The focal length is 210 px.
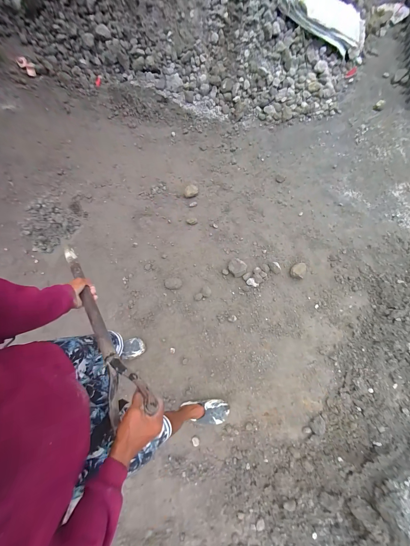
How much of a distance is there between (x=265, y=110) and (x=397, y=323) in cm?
216.9

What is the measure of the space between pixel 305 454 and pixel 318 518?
0.219 metres

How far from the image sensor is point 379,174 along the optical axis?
1.904 metres

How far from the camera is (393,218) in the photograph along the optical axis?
170.8 centimetres

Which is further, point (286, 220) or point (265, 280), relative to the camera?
point (286, 220)

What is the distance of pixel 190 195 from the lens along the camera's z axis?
67.21 inches

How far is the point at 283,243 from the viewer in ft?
5.123

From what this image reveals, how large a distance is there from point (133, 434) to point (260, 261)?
126.0 centimetres

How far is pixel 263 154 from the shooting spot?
6.349ft

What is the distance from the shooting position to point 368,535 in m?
0.836

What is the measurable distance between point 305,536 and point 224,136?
264.7 cm

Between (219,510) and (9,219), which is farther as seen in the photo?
(9,219)

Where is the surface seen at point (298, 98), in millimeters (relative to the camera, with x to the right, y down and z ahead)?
(911, -1722, 2214)

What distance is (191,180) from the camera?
1.816 m

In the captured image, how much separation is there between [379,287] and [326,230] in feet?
1.677

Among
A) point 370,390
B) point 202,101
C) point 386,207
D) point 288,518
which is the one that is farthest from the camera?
point 202,101

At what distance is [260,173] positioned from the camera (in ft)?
6.123

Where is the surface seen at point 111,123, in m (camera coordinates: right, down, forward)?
(-0.937, -1.479, 2.100)

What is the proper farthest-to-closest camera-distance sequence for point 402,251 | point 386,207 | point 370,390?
point 386,207 → point 402,251 → point 370,390

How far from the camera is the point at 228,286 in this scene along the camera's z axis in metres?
1.389

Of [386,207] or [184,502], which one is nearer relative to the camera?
[184,502]

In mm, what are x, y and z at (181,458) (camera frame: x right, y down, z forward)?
(-123, 948, 1021)

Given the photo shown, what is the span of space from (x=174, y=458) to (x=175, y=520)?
27.0cm
